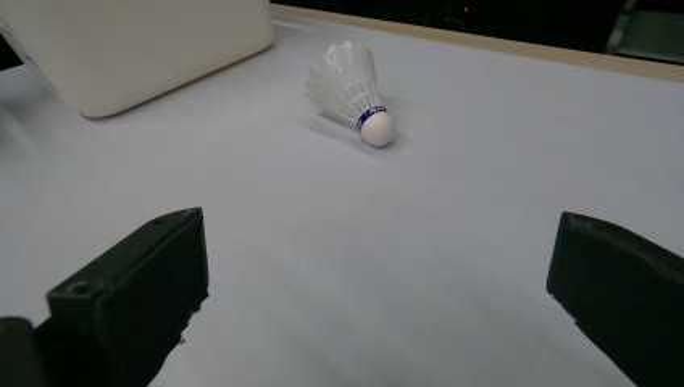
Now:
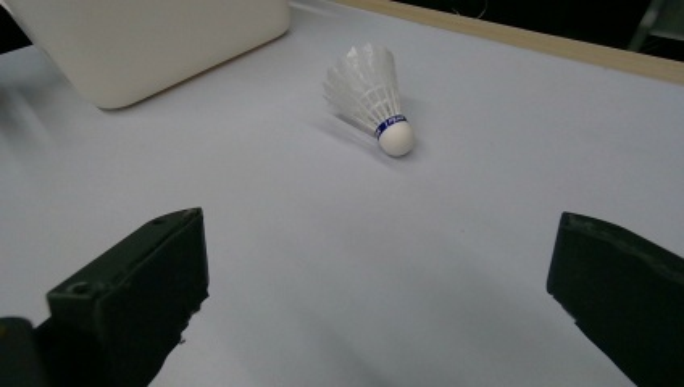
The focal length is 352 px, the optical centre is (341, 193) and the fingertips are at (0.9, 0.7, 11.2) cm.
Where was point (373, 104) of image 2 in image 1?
[354, 96]
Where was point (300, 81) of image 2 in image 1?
[285, 86]
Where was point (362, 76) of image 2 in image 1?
[342, 71]
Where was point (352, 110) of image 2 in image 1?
[334, 106]
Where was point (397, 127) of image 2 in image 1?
[377, 117]
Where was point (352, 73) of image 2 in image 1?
[332, 68]
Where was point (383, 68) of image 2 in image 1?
[362, 64]
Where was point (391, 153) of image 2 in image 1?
[373, 144]
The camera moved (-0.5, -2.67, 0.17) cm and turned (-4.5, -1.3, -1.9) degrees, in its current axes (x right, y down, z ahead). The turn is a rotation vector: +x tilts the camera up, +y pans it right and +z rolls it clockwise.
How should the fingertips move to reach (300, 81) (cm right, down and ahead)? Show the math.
Match in image 1: (285, 86)
Lens distortion: small
Corrected for the turn = (285, 86) rotated by (4.5, 1.3, 1.9) degrees = (296, 54)
Parallax in y = 54 - 81 = -27 px
Pixels from centre = 54 - 193 = -139 px
Depth = (focal length * move down - pixels from centre * move ahead) / parallax = (352 * (-2.67) - (-139) * 0.17) / (-27) = (-939.84 - (-23.63)) / (-27) = -916.21 / (-27) = 33.9 cm
Right of the camera = (x - centre x) * depth / focal length = (300 - 341) * 33.9 / 352 = -3.9 cm
Down from the camera = (y - centre y) * depth / focal length = (81 - 193) * 33.9 / 352 = -10.8 cm
Offset = (right, down, depth) - fingertips = (-3.9, -10.8, 33.9) - (0.9, 0.7, 11.2) = (-4.8, -11.5, 22.7) cm
If I closed now, would that point be between the fingertips? no
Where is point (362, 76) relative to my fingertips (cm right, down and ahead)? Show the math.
Match in image 1: (342, 71)
Lens distortion: small
Corrected for the turn = (342, 71) rotated by (4.5, 1.3, 1.9) degrees = (355, 39)
Parallax in y = 39 - 76 = -37 px
Pixels from centre = 39 - 193 = -154 px
Depth = (focal length * move down - pixels from centre * move ahead) / parallax = (352 * (-2.67) - (-154) * 0.17) / (-37) = (-939.84 - (-26.18)) / (-37) = -913.66 / (-37) = 24.7 cm
Right of the camera = (x - centre x) * depth / focal length = (362 - 341) * 24.7 / 352 = 1.5 cm
Down from the camera = (y - centre y) * depth / focal length = (76 - 193) * 24.7 / 352 = -8.2 cm
Offset = (right, down, depth) - fingertips = (1.5, -8.2, 24.7) - (0.9, 0.7, 11.2) = (0.6, -8.9, 13.5) cm
If I closed now, would that point be between the fingertips? no
